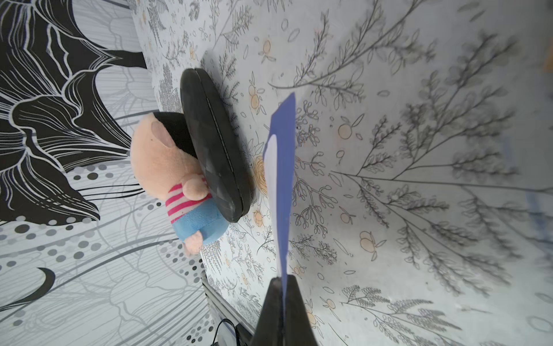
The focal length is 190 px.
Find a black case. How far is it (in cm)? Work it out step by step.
Location: (212, 135)
Edges: (191, 68), (239, 218)
Span in the image = sqrt((239 - 191)^2 + (218 - 68)^2) = 157 px
Actual span: about 15.5 cm
Depth = focal length * actual span / span in the image = 190 * 15.5 / 157 = 18.8 cm
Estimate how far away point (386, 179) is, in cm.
10.6
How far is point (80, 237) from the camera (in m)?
0.396
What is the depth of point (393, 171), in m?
0.102
